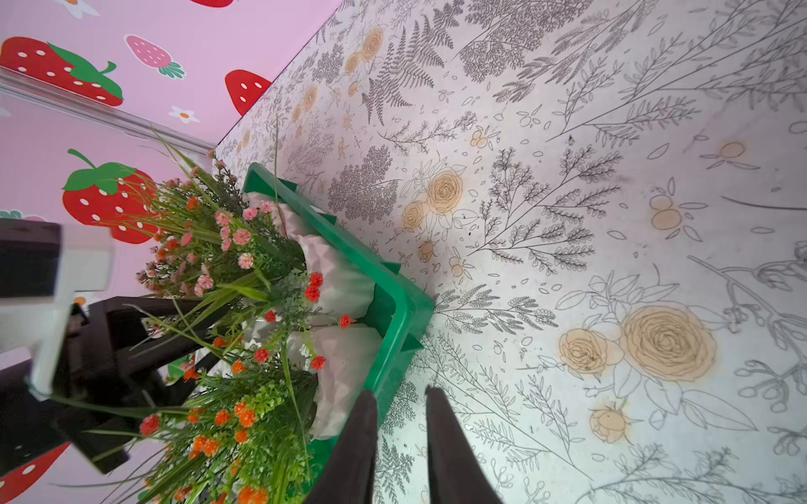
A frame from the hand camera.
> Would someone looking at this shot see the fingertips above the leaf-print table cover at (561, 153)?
no
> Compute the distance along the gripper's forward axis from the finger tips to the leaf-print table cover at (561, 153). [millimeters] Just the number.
152
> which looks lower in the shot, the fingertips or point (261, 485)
point (261, 485)
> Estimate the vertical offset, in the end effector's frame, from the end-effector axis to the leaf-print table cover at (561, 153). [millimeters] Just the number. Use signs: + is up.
53
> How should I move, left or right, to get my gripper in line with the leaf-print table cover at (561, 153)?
right
